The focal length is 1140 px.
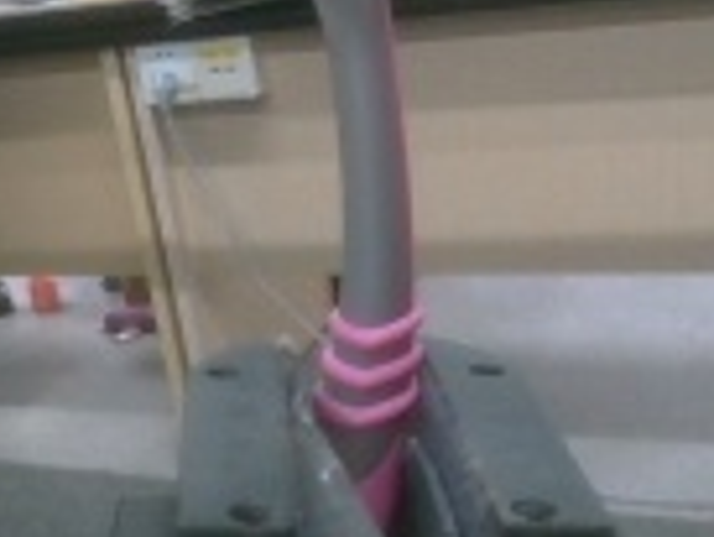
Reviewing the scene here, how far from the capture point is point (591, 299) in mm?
2141

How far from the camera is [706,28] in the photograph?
1.31m

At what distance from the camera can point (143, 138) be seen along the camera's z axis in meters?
1.53

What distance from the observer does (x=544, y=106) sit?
138.7 centimetres

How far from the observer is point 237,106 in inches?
58.74

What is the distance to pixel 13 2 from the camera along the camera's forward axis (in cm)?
155.4

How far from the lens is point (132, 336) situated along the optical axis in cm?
220.2

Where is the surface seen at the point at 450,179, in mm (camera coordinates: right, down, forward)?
(112, -108, 1456)

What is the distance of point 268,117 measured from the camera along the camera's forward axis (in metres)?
1.48

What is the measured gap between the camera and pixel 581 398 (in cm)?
181.7

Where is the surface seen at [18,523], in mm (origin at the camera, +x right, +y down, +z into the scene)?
(-512, 385, 1642)

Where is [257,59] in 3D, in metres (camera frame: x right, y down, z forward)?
(-0.130, -0.261, 1.454)
